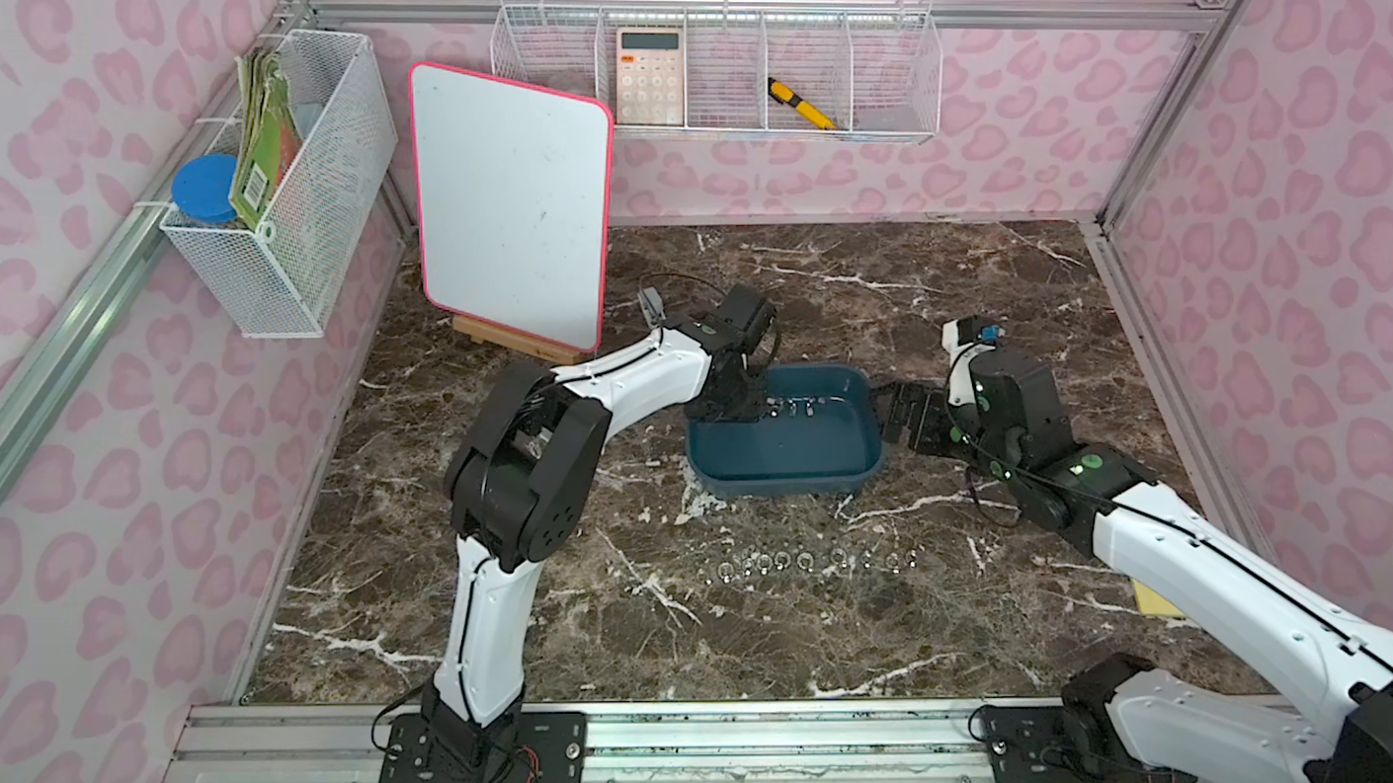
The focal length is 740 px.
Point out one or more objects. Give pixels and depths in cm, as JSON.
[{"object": "white pink calculator", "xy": [651, 59], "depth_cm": 96.4}, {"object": "pink framed whiteboard", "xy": [500, 204], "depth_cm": 136.0}]
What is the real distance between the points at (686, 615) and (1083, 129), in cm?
91.1
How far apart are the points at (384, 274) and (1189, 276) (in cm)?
125.7
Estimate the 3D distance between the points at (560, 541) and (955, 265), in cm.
82.1
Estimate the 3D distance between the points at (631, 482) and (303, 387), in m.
0.47
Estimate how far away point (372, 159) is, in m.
0.92
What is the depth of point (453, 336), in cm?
108.6
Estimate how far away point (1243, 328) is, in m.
0.98
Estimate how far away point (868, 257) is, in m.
1.19
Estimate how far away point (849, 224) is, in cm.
124.0
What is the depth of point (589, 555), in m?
0.88
